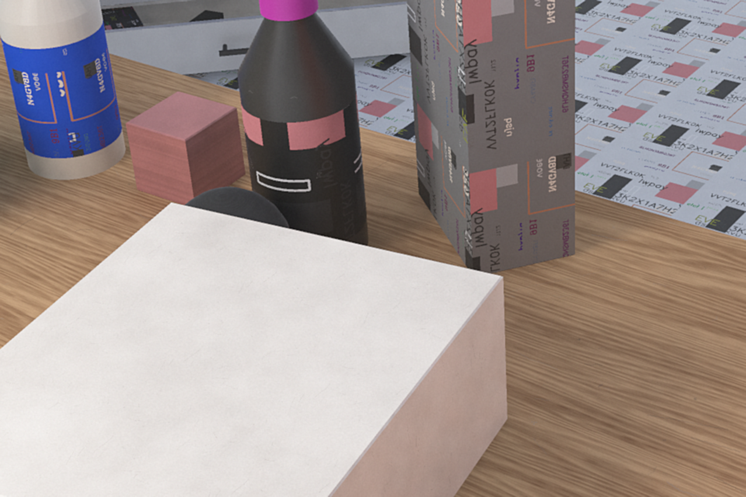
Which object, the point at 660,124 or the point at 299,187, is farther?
the point at 660,124

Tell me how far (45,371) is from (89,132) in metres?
0.321

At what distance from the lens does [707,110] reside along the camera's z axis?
8.388 ft

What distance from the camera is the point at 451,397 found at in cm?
65.4

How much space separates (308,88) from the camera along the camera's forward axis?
2.579ft

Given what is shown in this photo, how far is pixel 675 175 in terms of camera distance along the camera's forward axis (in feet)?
7.824

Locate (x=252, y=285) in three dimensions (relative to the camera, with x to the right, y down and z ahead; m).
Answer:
(-0.054, 0.016, 0.688)

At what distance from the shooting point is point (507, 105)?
77.9 centimetres

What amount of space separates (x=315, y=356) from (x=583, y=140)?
1907mm

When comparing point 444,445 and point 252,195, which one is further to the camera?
point 252,195

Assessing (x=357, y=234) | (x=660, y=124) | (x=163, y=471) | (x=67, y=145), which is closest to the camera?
(x=163, y=471)

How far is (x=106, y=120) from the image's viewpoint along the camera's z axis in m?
0.945

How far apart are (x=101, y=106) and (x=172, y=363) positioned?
1.097ft

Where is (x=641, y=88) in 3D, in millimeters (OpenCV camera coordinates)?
(458, -272, 2639)

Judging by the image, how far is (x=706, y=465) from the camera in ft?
2.257

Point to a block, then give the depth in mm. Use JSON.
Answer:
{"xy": [186, 147], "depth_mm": 886}

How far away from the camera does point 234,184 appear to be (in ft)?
3.055

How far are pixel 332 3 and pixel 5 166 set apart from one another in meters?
2.076
